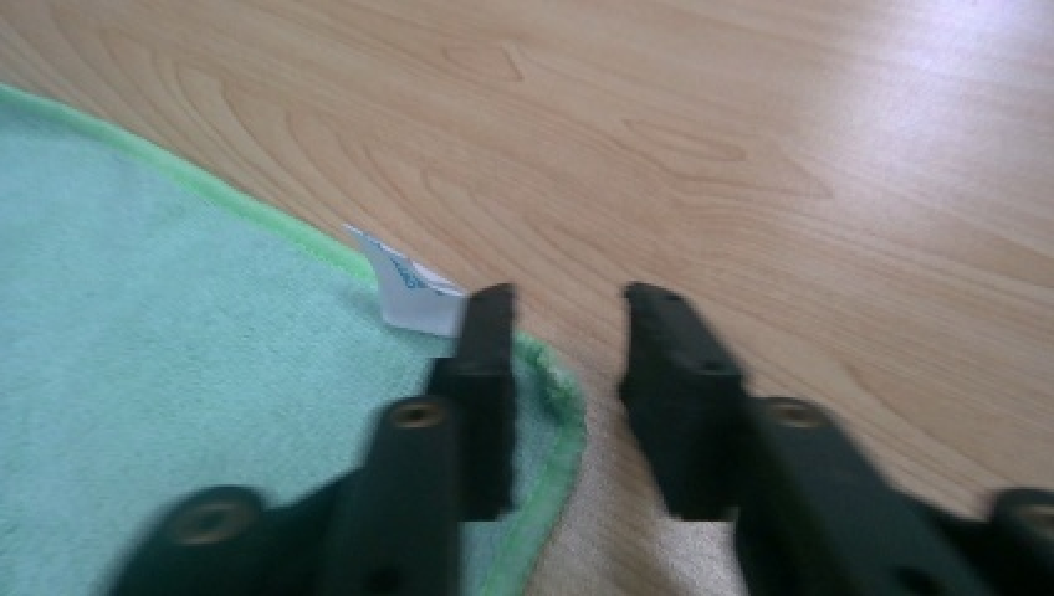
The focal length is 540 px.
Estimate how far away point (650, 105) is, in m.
0.17
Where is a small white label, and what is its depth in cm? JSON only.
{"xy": [411, 291], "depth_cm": 12.6}
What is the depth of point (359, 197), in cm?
14.9
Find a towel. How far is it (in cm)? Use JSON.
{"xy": [187, 410], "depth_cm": 11.8}
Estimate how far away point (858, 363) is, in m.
0.12
